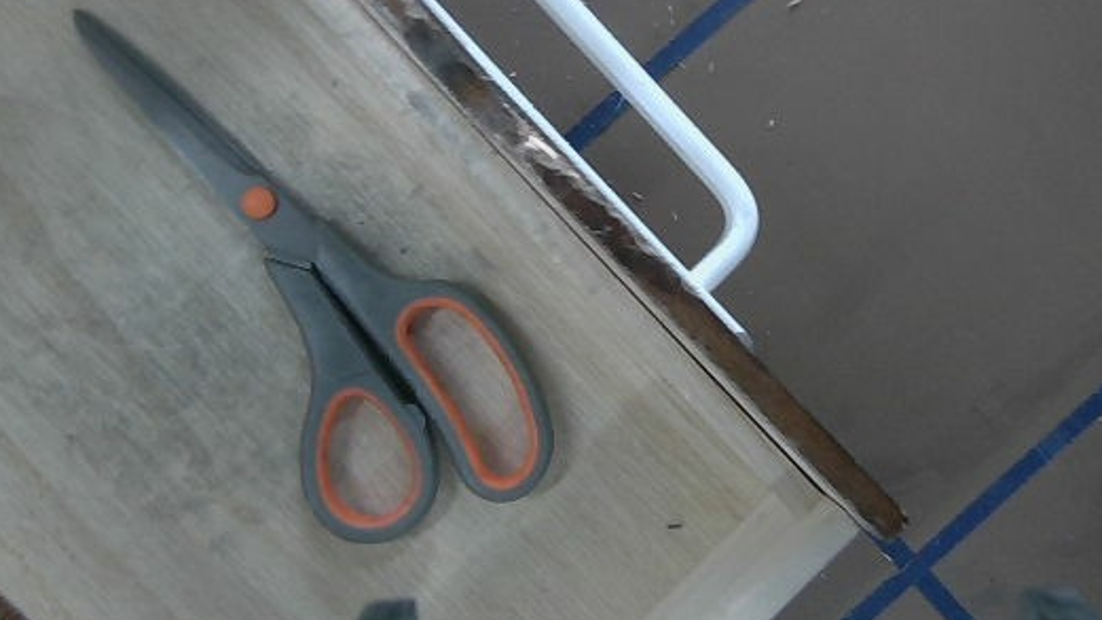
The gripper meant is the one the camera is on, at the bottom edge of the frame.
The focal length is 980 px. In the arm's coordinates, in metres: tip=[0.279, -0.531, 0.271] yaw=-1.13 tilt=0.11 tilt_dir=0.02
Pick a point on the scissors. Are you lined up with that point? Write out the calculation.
Scissors: at (360, 314)
Going straight down, the gripper lands at: (658, 444)
Gap right in the image ≈ -0.091 m
Gap up in the image ≈ 0.044 m
Image right, in the arm's axes = (cos(yaw), sin(yaw)) = (cos(-1.13), sin(-1.13)) = (0.427, -0.904)
Image up, in the arm's axes = (-sin(yaw), cos(yaw)) = (0.904, 0.427)
Move = gap right * image right + gap up * image up = -0.091 * (0.427, -0.904) + 0.044 * (0.904, 0.427) = (0.001, 0.101) m
New position = tip + move = (0.279, -0.531) + (0.001, 0.101) = (0.280, -0.430) m
Length of the move = sqrt(0.001^2 + 0.101^2) = 0.101 m
Lined up (within 0.02 m)? 0.101 >= 0.02, so no
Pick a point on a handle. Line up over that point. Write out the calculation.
Handle: at (345, 381)
Going straight down, the gripper lands at: (658, 444)
Gap right in the image ≈ -0.095 m
Gap up in the image ≈ 0.024 m
Image right, in the arm's axes = (cos(yaw), sin(yaw)) = (cos(-1.13), sin(-1.13)) = (0.427, -0.904)
Image up, in the arm's axes = (-sin(yaw), cos(yaw)) = (0.904, 0.427)
Move = gap right * image right + gap up * image up = -0.095 * (0.427, -0.904) + 0.024 * (0.904, 0.427) = (-0.019, 0.096) m
New position = tip + move = (0.279, -0.531) + (-0.019, 0.096) = (0.260, -0.435) m
Length of the move = sqrt((-0.019)^2 + 0.096^2) = 0.098 m
Lined up before moving (within 0.02 m)? 0.098 >= 0.02, so no
